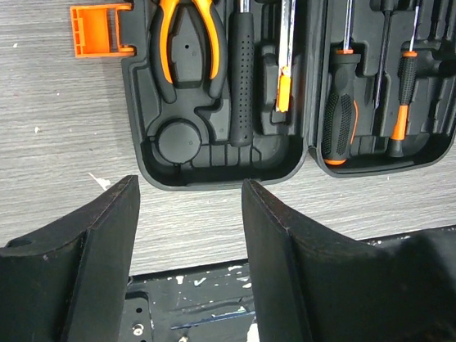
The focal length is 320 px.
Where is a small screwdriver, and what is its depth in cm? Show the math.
Pixel: (408, 64)
Endpoints: (395, 157), (417, 5)
Apparent size = sqrt((417 - 395)**2 + (157 - 5)**2) = 154 px
True size ~ 13.1 cm
Distance from the camera = focal length * true size / apparent size = 320 * 13.1 / 154 = 27.2 cm
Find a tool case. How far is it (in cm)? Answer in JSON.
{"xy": [180, 137], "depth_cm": 26.2}
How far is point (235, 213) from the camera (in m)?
0.313
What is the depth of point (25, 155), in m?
0.261
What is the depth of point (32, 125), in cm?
25.6
